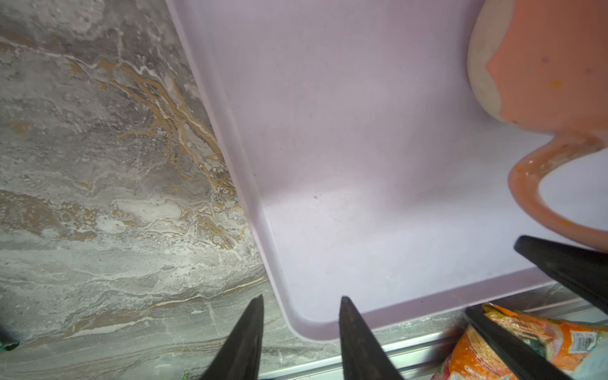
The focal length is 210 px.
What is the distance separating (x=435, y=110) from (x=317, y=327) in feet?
0.584

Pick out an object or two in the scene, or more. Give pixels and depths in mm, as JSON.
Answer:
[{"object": "lavender tray", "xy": [361, 132], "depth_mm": 132}]

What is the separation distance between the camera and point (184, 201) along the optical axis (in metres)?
0.141

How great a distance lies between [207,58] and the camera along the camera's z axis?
0.110 m

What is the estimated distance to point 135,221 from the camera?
143 mm

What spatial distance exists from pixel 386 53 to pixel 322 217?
3.93 inches

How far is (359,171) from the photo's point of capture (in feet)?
0.461

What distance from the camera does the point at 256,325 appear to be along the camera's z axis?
0.081 meters

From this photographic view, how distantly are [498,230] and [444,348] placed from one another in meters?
0.133

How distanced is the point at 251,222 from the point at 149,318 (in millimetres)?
127

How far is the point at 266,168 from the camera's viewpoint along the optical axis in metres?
0.134

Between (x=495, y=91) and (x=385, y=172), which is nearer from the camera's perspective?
(x=495, y=91)

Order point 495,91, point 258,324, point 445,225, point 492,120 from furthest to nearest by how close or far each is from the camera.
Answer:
point 445,225
point 492,120
point 495,91
point 258,324

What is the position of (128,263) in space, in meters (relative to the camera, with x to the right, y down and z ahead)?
(-0.125, 0.052, 0.154)

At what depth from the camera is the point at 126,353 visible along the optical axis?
0.600 ft

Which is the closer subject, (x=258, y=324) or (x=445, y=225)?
(x=258, y=324)

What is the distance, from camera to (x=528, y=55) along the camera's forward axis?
0.088 meters

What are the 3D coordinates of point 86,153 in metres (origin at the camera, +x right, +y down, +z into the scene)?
(-0.127, -0.018, 0.126)
